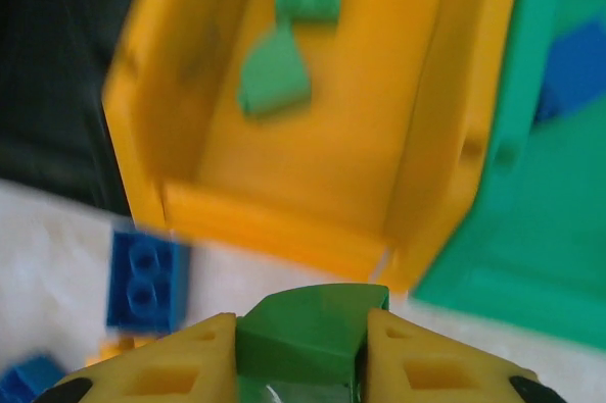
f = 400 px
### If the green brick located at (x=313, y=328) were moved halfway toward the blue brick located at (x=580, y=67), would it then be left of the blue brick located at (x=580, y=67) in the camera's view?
Yes.

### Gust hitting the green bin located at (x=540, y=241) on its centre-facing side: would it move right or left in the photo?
Right.

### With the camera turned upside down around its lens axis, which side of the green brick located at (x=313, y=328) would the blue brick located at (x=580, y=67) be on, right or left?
Left.

